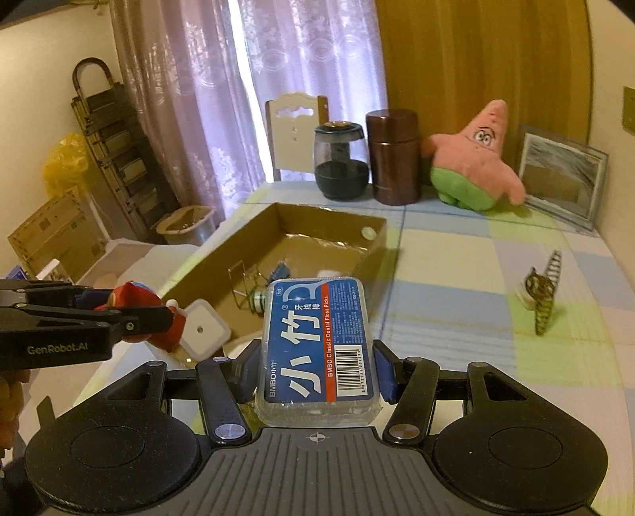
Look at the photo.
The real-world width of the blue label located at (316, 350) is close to 42 millimetres.
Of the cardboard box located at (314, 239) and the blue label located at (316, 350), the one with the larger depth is the cardboard box.
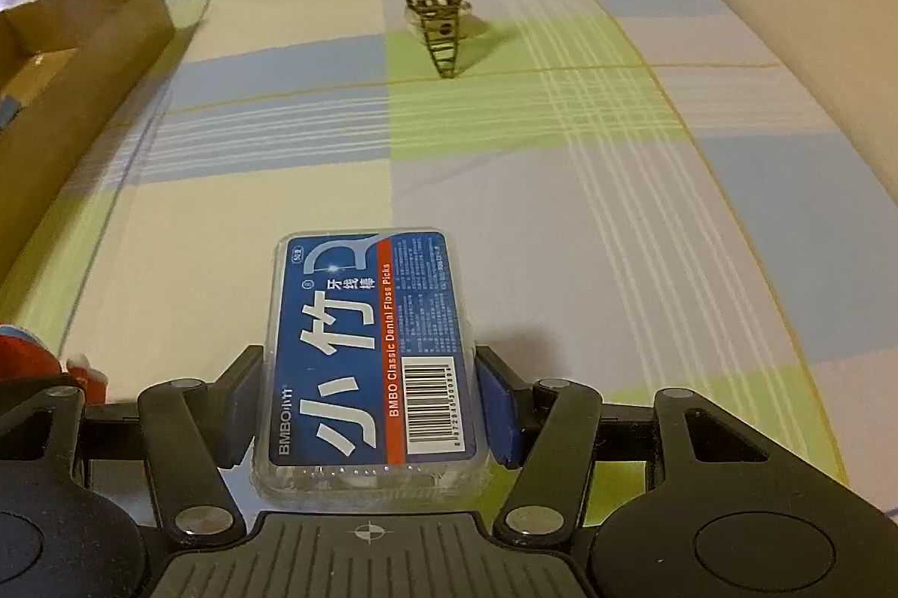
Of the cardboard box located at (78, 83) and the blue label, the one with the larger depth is the cardboard box.
